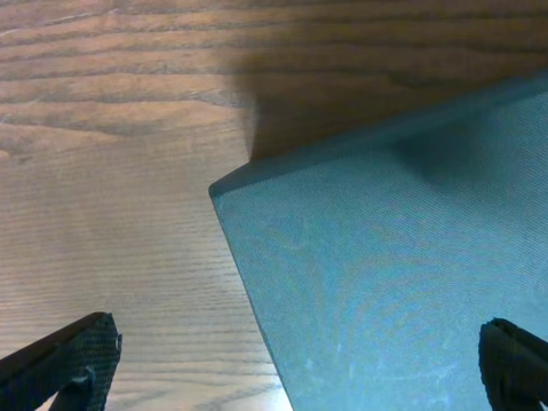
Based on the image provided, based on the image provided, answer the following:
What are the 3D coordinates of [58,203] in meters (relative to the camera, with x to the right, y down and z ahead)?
(-0.142, -0.002, 0.255)

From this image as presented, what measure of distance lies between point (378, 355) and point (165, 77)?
0.19m

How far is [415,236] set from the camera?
14.1 cm

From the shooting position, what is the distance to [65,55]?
23.2 cm

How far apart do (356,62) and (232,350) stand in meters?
0.20

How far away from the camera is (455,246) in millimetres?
140

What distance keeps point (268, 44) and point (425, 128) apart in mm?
118

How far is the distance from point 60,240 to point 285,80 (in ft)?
0.61

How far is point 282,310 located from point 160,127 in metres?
0.14

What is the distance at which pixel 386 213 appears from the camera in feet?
0.46

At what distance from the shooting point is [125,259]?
0.26 m

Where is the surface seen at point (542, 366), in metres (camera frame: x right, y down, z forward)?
(0.052, 0.031, 0.068)

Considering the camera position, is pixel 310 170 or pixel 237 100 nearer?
pixel 310 170

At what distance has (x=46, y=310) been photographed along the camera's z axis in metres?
0.28

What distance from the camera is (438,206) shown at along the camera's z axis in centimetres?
13.7

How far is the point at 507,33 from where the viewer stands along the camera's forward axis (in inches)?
7.54

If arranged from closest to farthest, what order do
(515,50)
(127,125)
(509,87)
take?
(509,87) → (515,50) → (127,125)

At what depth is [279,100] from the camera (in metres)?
0.22

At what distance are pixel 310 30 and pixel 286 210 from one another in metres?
0.12

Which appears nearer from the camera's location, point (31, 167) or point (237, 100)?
point (237, 100)

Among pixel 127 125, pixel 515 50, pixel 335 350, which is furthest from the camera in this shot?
pixel 127 125

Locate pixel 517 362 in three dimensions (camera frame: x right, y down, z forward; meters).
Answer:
(0.052, 0.034, 0.076)

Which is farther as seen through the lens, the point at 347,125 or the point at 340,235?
the point at 347,125
